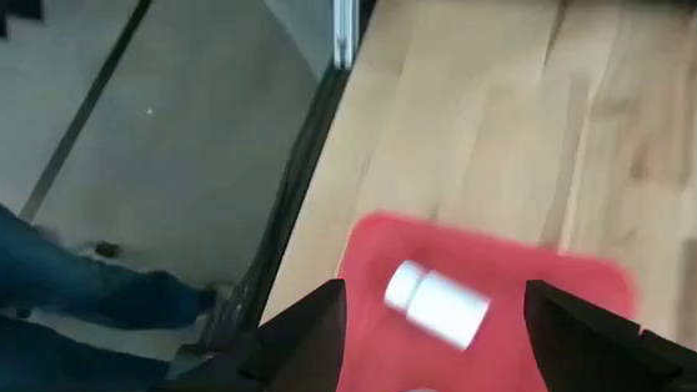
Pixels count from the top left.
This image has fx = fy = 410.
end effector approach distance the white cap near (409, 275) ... 17.2 cm
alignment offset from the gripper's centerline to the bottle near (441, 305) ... 1.6 cm to the right; 9.9 cm down
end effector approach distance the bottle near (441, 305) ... 15.4 cm
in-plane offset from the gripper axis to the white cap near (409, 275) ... 0.7 cm to the left; 8.4 cm down
